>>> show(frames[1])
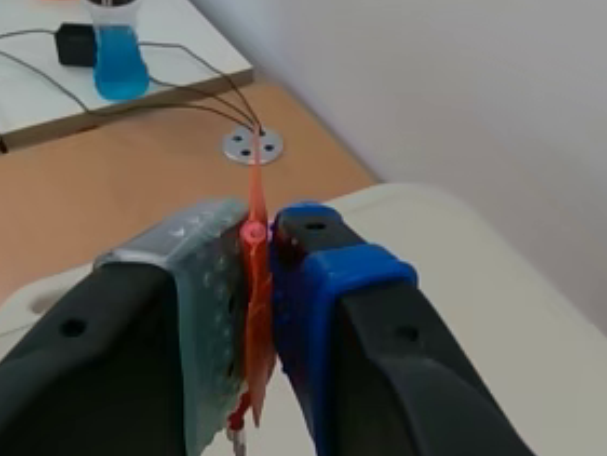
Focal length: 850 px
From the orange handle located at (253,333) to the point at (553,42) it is 631 mm.
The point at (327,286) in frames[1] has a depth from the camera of 101 mm.
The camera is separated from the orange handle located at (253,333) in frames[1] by 126 mm.
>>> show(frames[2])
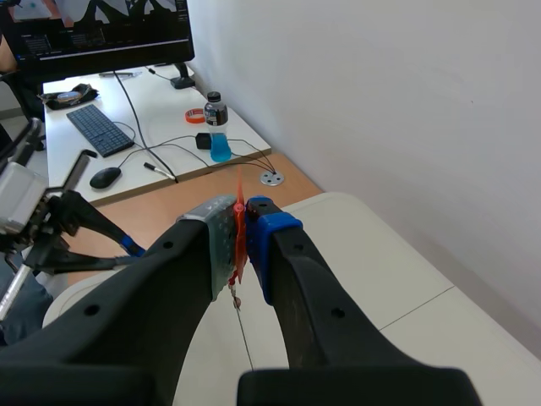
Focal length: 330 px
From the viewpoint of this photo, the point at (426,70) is 568 mm away.
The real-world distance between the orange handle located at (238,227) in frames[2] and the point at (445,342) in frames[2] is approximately 418 mm.
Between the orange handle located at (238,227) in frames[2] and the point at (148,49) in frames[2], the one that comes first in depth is the orange handle located at (238,227) in frames[2].
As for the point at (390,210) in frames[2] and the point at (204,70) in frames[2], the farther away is the point at (204,70) in frames[2].
